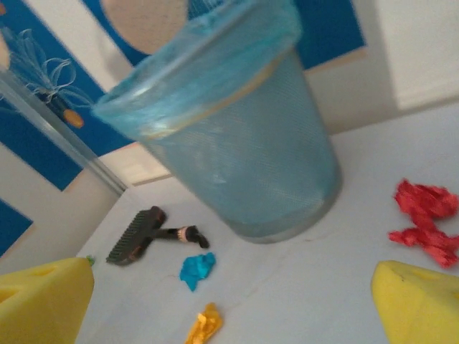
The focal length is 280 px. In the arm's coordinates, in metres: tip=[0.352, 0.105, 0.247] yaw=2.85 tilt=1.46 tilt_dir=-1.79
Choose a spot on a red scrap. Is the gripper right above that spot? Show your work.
Red scrap: at (427, 218)
Spot straight below the gripper: below the image
Offset right in the image ≈ 0.108 m
Offset up in the image ≈ 0.161 m
Image right, in the arm's axes = (cos(yaw), sin(yaw)) = (cos(2.85), sin(2.85)) = (-0.958, 0.287)
Image up, in the arm's axes = (-sin(yaw), cos(yaw)) = (-0.287, -0.958)
Move = offset right × image right + offset up × image up = 0.108 × (-0.958, 0.287) + 0.161 × (-0.287, -0.958) = (-0.150, -0.123) m
Target = tip + move = (0.352, 0.105) + (-0.150, -0.123) = (0.202, -0.018) m
Distance to move = √((-0.150)² + (-0.123)²) = 0.194 m
Lined up (within 0.02 m)? 0.194 ≥ 0.02, so no
